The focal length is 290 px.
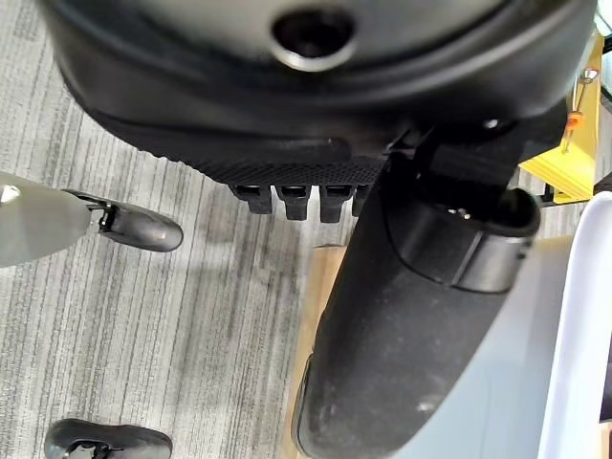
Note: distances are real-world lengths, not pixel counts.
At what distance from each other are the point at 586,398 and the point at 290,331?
501 mm

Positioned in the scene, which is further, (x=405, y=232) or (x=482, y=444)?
(x=482, y=444)

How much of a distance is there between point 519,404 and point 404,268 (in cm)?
24.8

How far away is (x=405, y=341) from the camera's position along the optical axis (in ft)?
0.237

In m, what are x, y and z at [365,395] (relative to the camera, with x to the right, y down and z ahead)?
(0.013, 0.043, 0.081)

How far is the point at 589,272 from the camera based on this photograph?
20.7 cm

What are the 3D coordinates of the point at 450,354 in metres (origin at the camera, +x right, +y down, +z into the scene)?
(0.033, 0.028, 0.073)

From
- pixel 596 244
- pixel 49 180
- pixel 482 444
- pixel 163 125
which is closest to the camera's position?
pixel 163 125

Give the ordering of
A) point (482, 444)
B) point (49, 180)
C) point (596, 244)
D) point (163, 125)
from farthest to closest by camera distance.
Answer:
1. point (49, 180)
2. point (482, 444)
3. point (596, 244)
4. point (163, 125)

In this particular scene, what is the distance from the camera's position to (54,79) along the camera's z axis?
1.524 ft

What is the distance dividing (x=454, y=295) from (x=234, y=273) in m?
0.550

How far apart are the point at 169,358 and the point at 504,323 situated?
53.8 cm

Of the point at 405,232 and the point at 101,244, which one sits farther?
the point at 101,244

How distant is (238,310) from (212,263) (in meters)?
0.107

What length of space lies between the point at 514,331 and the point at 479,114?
25.8 centimetres

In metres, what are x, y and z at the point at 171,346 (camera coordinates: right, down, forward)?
(-0.272, 0.191, 0.535)

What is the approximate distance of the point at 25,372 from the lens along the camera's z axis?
1.499ft

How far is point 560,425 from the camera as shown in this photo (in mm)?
202

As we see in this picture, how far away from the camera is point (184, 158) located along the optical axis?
0.070 meters

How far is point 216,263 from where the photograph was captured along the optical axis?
1.847 feet

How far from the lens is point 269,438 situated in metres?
0.605

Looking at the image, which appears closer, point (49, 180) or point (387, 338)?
point (387, 338)

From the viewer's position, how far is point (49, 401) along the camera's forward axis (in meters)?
0.469
